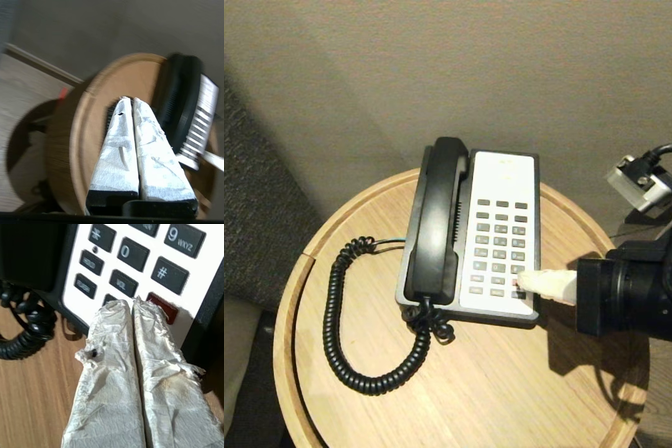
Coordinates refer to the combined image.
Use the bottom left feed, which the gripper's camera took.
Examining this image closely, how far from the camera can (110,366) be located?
9.0cm

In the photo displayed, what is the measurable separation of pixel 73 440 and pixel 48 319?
0.457 ft

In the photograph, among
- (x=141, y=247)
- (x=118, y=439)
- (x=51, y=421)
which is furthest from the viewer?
(x=51, y=421)

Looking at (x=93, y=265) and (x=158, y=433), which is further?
(x=93, y=265)

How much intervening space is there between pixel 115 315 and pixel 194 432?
0.154 feet

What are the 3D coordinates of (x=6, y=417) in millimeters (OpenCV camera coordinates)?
(-90, 69, 282)

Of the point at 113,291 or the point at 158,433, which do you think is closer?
the point at 158,433

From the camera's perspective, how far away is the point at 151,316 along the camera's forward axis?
10.9 cm

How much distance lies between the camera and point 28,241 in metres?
0.166

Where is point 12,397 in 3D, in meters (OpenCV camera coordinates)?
(-0.082, 0.051, 0.275)

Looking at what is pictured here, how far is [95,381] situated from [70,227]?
10.6 cm

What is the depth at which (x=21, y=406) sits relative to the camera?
268 mm

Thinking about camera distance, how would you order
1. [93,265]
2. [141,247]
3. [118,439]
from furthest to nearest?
[93,265] → [141,247] → [118,439]

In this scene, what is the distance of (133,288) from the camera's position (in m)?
0.146

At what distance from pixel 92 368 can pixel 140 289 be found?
64mm

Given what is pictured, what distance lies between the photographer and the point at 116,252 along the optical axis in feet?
0.494

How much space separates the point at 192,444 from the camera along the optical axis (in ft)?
0.244

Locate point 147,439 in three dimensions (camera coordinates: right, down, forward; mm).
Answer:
(8, 24, 77)

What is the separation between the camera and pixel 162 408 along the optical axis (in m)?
0.081

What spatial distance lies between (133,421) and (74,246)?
0.375 feet

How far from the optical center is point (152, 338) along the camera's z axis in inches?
3.95

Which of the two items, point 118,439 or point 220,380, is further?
point 220,380
